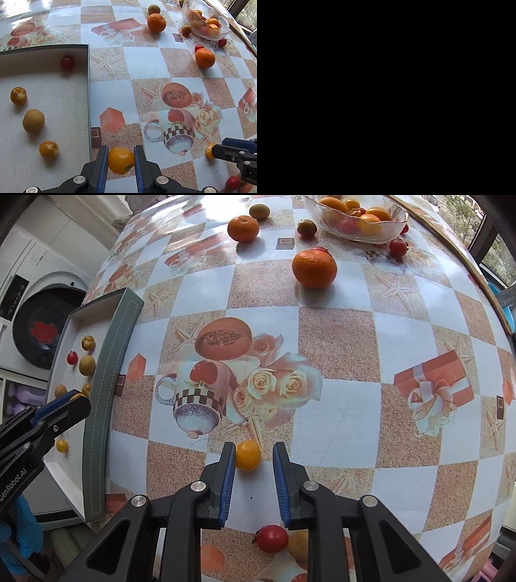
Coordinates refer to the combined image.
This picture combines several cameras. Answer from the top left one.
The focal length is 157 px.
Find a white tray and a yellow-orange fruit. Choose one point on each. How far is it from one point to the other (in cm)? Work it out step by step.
White tray: at (18, 177), depth ≈ 14.2 cm
Yellow-orange fruit: at (121, 160), depth ≈ 11.0 cm
Offset in the image plane ≈ 12.8 cm
Depth offset = 14.2 - 11.0 = 3.2 cm
Straight-line distance = √(offset in the image plane² + depth offset²) = √(12.8² + 3.2²) = 13.2 cm
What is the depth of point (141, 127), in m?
0.196
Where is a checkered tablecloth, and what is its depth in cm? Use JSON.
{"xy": [145, 68], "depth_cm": 23.1}
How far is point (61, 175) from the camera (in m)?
0.155
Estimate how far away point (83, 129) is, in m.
0.180
